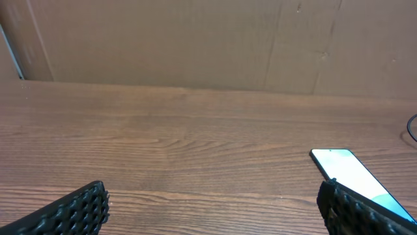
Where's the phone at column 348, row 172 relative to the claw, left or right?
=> right
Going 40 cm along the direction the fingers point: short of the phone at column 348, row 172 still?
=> No
